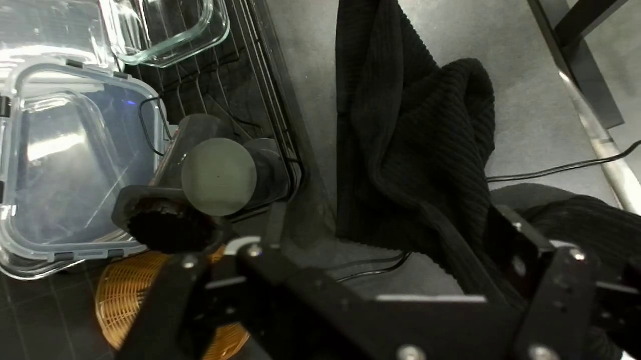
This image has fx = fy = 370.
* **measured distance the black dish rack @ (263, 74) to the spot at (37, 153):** 238 mm
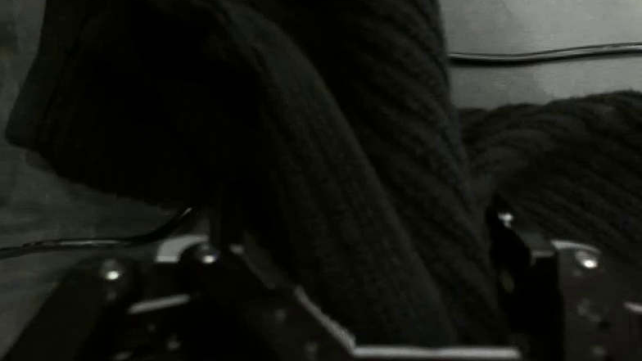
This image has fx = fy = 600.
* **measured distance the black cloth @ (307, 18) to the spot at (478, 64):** 130 mm
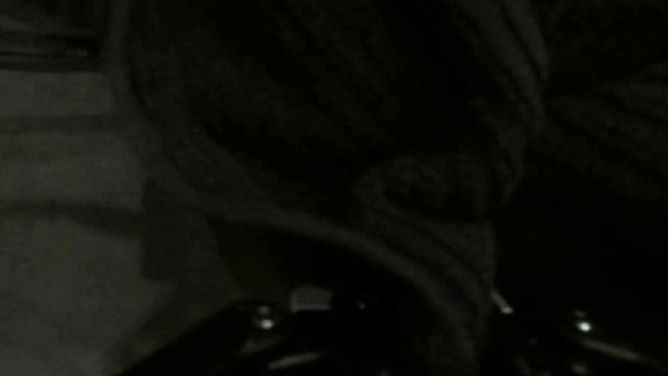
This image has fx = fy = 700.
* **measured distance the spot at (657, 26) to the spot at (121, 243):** 143 mm
